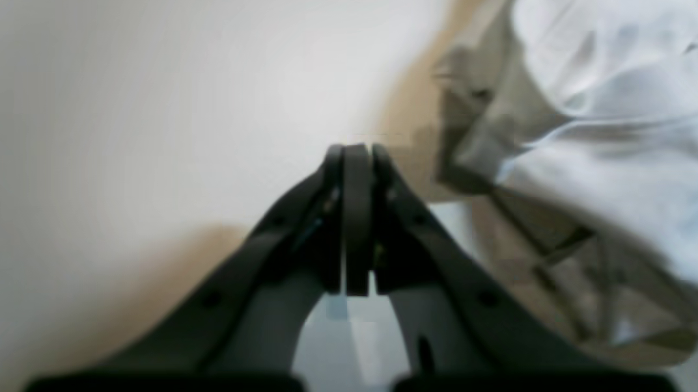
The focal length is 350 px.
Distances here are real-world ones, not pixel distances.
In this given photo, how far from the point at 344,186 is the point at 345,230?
0.013m

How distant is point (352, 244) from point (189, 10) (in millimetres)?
136

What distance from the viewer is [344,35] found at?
16.9 centimetres

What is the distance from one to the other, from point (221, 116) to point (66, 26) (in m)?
0.075

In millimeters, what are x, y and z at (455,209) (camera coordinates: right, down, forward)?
(56, 7, 185)

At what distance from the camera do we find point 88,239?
0.529ft

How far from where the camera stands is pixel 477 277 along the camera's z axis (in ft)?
0.230

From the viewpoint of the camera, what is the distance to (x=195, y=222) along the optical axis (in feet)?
0.546

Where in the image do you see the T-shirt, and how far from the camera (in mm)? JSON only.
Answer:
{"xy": [620, 110], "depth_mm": 167}

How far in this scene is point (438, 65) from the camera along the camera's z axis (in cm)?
17.5

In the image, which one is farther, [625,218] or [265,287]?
[625,218]

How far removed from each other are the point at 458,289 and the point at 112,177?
0.160 meters

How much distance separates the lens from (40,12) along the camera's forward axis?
0.497ft

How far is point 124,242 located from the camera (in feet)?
0.535

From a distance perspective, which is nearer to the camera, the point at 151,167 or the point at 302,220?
the point at 302,220

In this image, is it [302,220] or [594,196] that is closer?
[302,220]

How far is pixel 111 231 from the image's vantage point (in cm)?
16.2

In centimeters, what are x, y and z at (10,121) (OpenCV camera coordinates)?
(-14.8, -3.3, 15.4)
